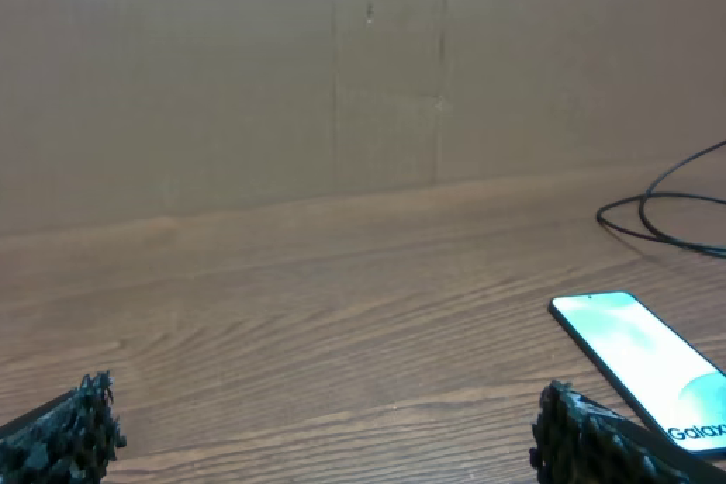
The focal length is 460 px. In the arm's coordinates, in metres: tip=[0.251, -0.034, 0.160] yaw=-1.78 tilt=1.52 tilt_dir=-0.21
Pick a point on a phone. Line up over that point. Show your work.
Phone: at (687, 400)
Spot straight below the gripper: below the picture
Error right in the picture ~ 0.237 m
Error up in the picture ~ 0.146 m
Picture right, in the arm's axes = (cos(yaw), sin(yaw)) = (cos(-1.78), sin(-1.78)) = (-0.208, -0.978)
Picture up, in the arm's axes = (-sin(yaw), cos(yaw)) = (0.978, -0.208)
Move = error right * picture right + error up * picture up = 0.237 * (-0.208, -0.978) + 0.146 * (0.978, -0.208) = (0.093, -0.262) m
New position = tip + move = (0.251, -0.034) + (0.093, -0.262) = (0.344, -0.296) m
Length of the move = sqrt(0.093**2 + (-0.262)**2) = 0.278 m
Lined up before moving (within 0.02 m)? 0.278 >= 0.02, so no
